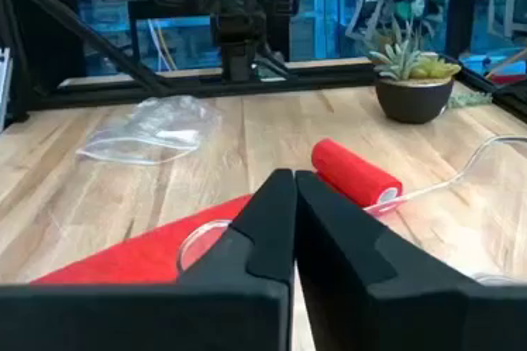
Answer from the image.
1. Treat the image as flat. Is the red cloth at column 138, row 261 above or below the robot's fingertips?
below
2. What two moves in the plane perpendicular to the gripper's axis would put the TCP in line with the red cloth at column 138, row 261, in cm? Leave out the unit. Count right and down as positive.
-10.5, 19.2
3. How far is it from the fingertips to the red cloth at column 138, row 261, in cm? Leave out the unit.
30.5
